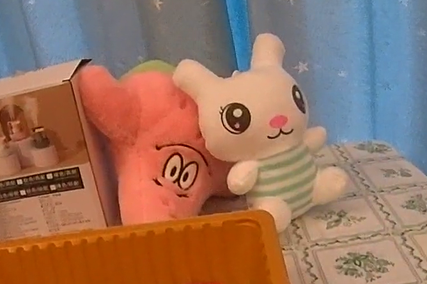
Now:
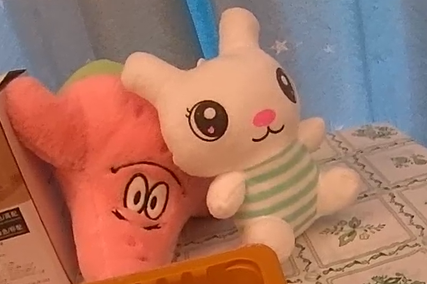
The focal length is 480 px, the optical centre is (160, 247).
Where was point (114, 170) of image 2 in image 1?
[158, 148]
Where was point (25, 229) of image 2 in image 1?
[80, 185]
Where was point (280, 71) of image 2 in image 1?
[296, 88]
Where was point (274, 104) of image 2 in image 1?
[287, 112]
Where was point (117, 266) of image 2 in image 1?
[152, 218]
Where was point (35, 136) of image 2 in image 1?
[100, 113]
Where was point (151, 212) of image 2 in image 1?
[182, 183]
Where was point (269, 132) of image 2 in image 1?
[281, 133]
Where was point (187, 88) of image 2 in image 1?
[222, 91]
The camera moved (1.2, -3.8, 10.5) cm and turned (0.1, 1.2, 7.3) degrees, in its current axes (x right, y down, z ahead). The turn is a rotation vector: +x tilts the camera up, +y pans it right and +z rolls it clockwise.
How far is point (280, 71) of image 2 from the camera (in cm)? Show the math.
Same point in image 1: (296, 88)
Lens distortion: too large to triangulate
Depth ≈ 34.7 cm
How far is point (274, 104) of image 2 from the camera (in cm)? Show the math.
Same point in image 1: (287, 112)
Lens distortion: too large to triangulate
Depth ≈ 33.8 cm
